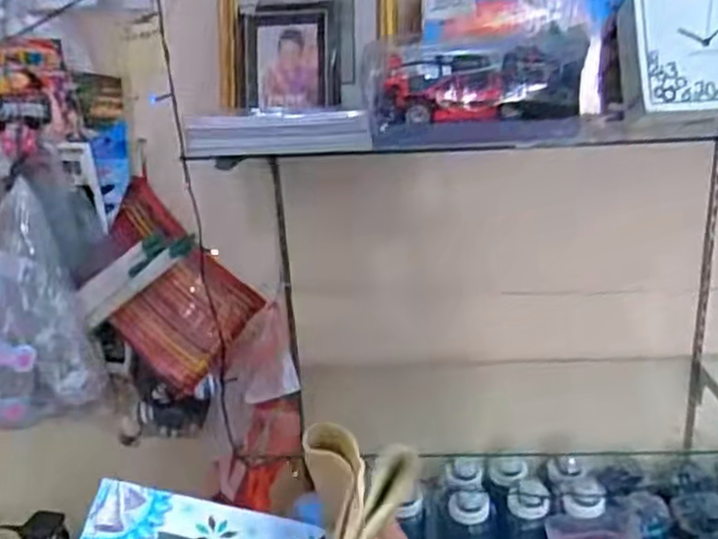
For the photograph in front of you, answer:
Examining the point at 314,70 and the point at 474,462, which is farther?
the point at 474,462

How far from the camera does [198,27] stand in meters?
1.066

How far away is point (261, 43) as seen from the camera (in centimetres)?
98.5

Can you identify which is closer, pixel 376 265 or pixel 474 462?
pixel 474 462

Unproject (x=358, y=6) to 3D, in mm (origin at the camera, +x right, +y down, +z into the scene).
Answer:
(-1, -359, 1001)

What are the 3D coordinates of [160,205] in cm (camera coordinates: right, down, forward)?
(-31.0, -10.1, 114.8)

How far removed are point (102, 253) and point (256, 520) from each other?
829 mm

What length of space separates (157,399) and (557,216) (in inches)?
28.78

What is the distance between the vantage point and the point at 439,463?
1.189 meters

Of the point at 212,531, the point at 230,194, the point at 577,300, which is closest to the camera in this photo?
the point at 212,531

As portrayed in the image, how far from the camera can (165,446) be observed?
4.299ft

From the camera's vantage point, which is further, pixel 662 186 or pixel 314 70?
pixel 662 186

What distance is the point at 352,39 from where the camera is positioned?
101.3 cm

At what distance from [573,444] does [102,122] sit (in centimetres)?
96.5

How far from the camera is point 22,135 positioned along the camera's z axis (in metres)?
1.074

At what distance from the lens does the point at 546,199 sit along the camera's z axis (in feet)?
4.155

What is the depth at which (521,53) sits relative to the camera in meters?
0.845

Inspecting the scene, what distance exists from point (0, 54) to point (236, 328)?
0.513 metres

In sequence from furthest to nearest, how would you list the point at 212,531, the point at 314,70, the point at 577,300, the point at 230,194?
the point at 577,300 → the point at 230,194 → the point at 314,70 → the point at 212,531

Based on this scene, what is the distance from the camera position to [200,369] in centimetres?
111.6

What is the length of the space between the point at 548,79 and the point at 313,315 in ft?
2.317

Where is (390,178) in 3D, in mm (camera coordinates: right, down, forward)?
(58, -165, 1328)

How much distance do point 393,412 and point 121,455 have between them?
50.0 cm
